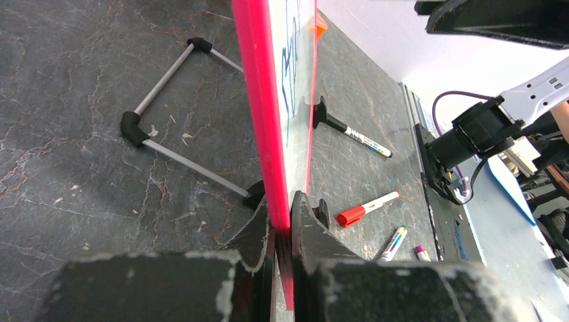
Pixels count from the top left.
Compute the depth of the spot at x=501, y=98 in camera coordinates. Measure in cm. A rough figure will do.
46 cm
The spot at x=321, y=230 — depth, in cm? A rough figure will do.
9 cm
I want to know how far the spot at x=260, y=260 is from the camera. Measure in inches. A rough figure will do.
3 in
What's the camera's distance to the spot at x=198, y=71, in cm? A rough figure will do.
27 cm
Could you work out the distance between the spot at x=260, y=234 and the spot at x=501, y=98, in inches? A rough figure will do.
21 in
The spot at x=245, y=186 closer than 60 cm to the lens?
Yes
